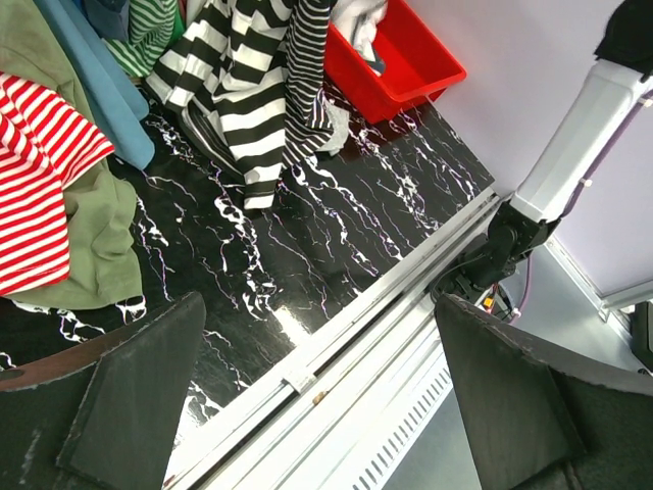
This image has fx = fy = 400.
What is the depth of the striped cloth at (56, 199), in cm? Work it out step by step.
Actual size ≈ 16.5 cm
Edge pixels: (56, 94), (56, 282)
Size in pixels = 282 - 94 = 188 px
Distance = focal length · actual size / size in pixels = 400 · 16.5 / 188 = 35.1 cm
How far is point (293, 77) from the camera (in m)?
0.456
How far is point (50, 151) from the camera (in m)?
0.329
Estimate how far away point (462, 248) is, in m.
0.677
